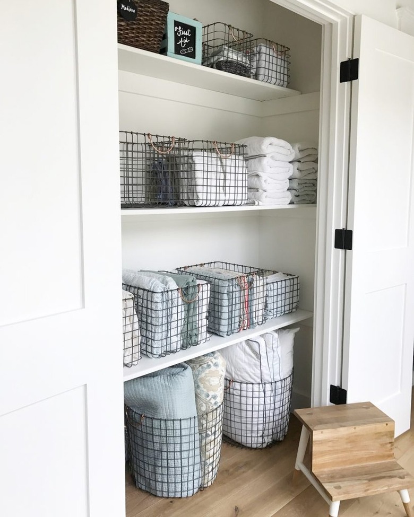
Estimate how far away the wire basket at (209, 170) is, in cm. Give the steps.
Edge pixels: (179, 174), (247, 174)
Physical size ≈ 28.3 cm
Apparent size = 247 - 179 = 68 px
Focal length ≈ 480 px
Distance from the camera = focal length · physical size / apparent size = 480 · 28.3 / 68 = 199.8 cm
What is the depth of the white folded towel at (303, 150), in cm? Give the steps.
Edge pixels: (294, 151), (318, 151)
Physical size ≈ 11.5 cm
Apparent size = 318 - 294 = 24 px
Distance from the camera = focal length · physical size / apparent size = 480 · 11.5 / 24 = 230.0 cm
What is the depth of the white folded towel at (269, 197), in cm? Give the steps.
Edge pixels: (247, 196), (291, 198)
Physical size ≈ 20.4 cm
Apparent size = √((291 - 247)² + (198 - 196)²) = 44 px
Distance from the camera = focal length · physical size / apparent size = 480 · 20.4 / 44 = 222.5 cm
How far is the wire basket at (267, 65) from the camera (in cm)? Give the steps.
Edge pixels: (269, 40), (269, 83)
Physical size ≈ 21.1 cm
Apparent size = 83 - 40 = 43 px
Distance from the camera = focal length · physical size / apparent size = 480 · 21.1 / 43 = 235.5 cm
